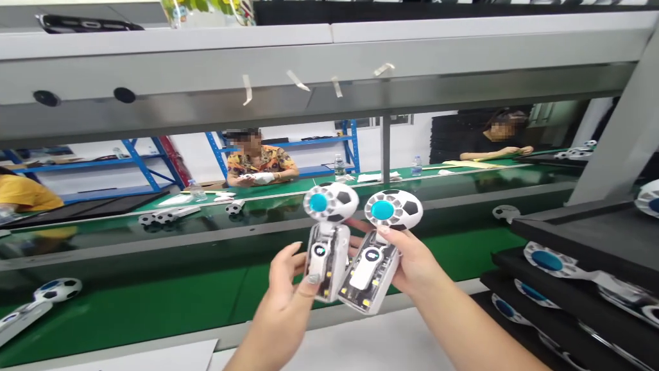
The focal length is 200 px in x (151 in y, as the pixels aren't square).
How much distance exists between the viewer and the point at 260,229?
0.724m

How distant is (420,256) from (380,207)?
0.257 ft

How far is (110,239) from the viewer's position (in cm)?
90.4

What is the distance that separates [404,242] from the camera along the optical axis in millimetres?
206

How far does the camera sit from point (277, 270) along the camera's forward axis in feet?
0.634

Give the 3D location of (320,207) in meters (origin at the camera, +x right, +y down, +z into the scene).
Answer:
(-0.010, 0.033, 0.227)

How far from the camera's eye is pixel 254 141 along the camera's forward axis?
140.7cm

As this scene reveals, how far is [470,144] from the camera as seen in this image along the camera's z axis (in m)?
1.790

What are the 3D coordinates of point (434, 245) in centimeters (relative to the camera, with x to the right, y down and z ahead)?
(38.1, 29.2, 71.0)

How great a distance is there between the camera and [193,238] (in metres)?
0.649

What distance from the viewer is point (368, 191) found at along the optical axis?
49.52 inches

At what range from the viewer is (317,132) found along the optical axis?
342.8 centimetres

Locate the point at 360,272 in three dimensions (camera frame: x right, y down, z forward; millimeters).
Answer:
(33, 125, 209)
